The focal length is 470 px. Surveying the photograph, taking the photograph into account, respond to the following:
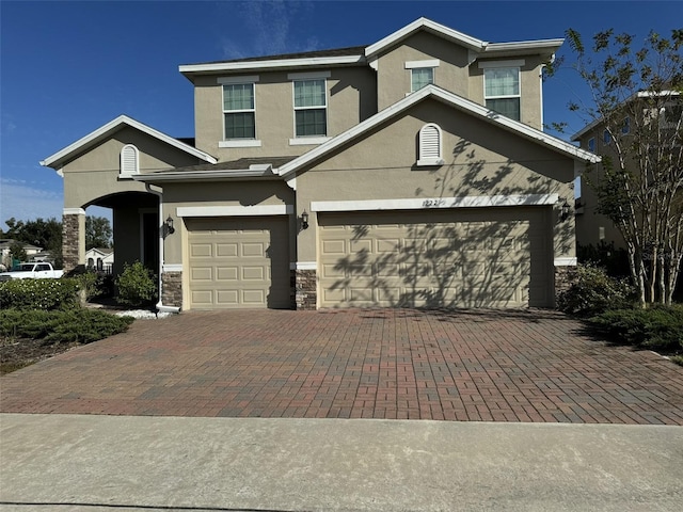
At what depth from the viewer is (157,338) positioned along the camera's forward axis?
9109 millimetres

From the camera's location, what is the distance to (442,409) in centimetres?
496

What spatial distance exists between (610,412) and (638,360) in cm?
252

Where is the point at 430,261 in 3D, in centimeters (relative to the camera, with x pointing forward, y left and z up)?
(1182, -225, -15)

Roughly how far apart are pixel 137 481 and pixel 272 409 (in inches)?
64.7

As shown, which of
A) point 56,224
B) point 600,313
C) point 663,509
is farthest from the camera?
point 56,224

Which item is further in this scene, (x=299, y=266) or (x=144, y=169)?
(x=144, y=169)

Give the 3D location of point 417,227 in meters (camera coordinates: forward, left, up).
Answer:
(11.86, -1.93, 0.72)

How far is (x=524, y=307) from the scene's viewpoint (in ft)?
37.8

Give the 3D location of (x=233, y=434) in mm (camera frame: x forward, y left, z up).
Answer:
(4434, 1025, -1692)

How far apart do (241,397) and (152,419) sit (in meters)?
1.02

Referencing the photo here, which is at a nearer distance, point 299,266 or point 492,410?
point 492,410

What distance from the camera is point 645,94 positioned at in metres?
10.1

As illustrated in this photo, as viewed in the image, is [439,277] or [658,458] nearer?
[658,458]

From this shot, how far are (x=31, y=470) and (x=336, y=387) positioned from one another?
3.13 metres

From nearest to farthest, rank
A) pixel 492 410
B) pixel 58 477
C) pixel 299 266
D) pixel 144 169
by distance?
pixel 58 477, pixel 492 410, pixel 299 266, pixel 144 169

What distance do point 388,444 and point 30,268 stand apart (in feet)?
91.7

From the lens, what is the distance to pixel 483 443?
412 cm

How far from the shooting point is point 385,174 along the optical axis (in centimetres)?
1167

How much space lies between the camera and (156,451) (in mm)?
4137

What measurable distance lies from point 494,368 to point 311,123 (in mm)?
10743

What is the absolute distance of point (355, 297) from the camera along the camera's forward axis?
1205 cm

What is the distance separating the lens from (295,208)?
12.1 metres
